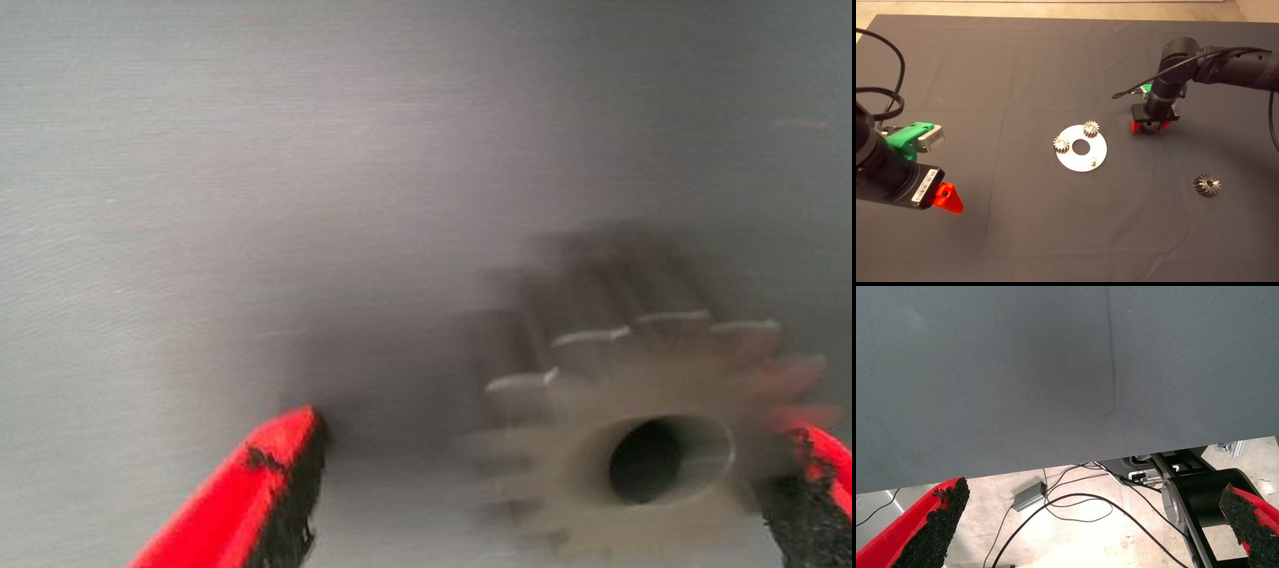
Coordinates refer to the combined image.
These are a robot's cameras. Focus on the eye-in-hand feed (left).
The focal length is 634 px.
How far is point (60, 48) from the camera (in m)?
0.069
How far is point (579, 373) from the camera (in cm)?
7.2
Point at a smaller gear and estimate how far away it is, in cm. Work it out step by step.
Location: (647, 427)
Edge pixels: (479, 318), (750, 495)
Apparent size = √((750 - 479)² + (495 - 318)²) = 324 px
Real size ≈ 4.3 cm
Depth = focal length × real size / apparent size = 634 × 4.3 / 324 = 8.4 cm
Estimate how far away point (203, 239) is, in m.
0.081
